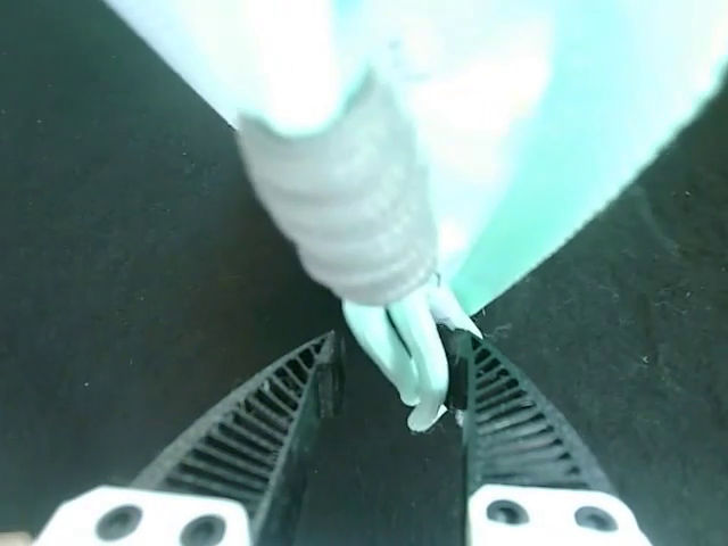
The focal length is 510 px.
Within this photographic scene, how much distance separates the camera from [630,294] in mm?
207

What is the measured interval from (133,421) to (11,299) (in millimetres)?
102

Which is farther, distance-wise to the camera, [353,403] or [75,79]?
[75,79]

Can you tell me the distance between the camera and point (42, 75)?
340 mm

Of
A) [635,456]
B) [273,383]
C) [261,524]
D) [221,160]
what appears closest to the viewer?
[261,524]

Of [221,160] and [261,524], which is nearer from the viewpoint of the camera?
[261,524]

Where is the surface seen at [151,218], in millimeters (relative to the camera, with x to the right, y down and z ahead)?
(-116, -28, 266)

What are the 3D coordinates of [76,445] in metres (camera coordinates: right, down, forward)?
(-0.126, 0.072, 0.216)

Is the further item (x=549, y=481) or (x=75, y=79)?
(x=75, y=79)

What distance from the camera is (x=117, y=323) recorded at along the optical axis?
0.240 m

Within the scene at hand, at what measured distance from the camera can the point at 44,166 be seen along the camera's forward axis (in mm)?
299

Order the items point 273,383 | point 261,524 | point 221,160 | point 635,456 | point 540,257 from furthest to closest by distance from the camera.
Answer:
1. point 221,160
2. point 540,257
3. point 635,456
4. point 273,383
5. point 261,524

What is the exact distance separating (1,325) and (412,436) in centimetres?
20.7

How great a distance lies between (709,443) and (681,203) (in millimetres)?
101

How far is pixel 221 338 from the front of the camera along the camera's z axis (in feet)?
0.748

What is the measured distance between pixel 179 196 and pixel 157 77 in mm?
101

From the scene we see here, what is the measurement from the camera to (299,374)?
0.405ft

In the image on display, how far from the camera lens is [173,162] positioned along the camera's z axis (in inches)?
11.18

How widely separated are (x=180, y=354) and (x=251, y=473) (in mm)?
152

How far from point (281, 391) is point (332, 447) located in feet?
0.309

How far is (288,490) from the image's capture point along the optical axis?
0.315 ft

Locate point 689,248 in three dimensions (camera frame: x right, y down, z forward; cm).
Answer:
(12.9, -1.0, 21.2)

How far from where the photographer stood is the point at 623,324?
202mm
